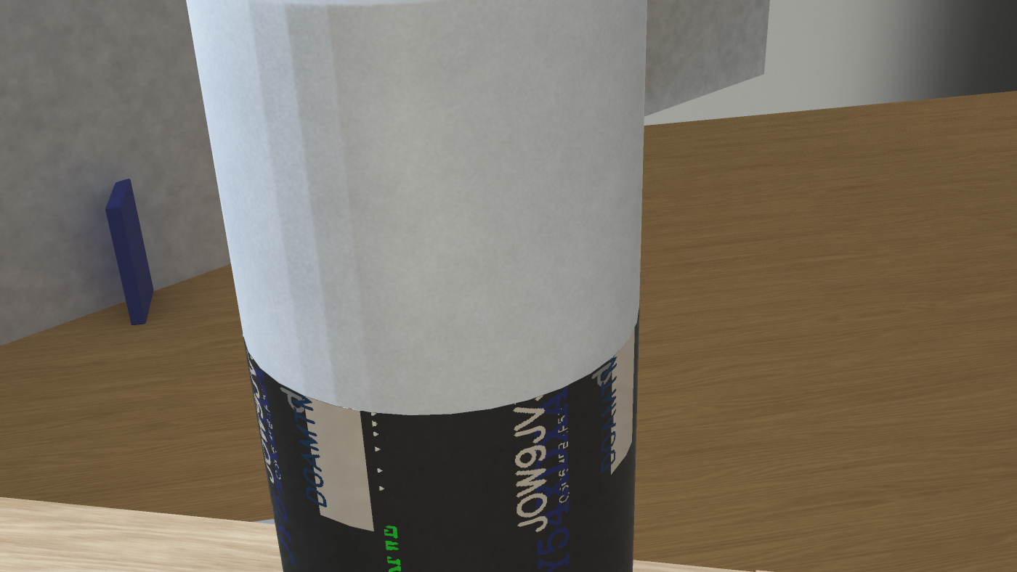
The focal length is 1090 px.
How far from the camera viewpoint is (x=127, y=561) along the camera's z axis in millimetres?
401

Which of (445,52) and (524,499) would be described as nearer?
(445,52)

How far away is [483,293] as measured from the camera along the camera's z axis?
0.195 m

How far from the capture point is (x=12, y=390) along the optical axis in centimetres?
315.2

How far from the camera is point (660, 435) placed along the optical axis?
2851 mm

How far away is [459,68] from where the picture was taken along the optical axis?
175 mm

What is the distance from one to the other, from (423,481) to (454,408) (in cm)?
1.8

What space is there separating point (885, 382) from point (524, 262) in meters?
3.042

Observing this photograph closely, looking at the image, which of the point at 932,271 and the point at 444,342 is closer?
the point at 444,342

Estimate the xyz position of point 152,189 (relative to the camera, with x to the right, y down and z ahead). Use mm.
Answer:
(-1161, -314, 3548)

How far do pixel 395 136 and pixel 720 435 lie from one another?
9.039 feet

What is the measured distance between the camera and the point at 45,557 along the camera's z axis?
404 mm

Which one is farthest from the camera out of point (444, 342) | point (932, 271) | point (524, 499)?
point (932, 271)

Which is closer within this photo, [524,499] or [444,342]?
[444,342]

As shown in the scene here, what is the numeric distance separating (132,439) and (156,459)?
0.420 ft

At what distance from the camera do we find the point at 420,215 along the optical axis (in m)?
0.186

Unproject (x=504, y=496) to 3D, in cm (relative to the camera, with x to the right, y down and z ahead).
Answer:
(-0.1, 4.2, 21.7)

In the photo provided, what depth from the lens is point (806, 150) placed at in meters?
4.624

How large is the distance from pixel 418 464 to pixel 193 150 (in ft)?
11.719

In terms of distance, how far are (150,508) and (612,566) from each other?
2611mm

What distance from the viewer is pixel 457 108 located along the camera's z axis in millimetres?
178

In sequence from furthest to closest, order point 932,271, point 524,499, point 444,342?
point 932,271 > point 524,499 > point 444,342

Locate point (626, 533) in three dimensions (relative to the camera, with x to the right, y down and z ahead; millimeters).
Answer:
(28, 58, 254)
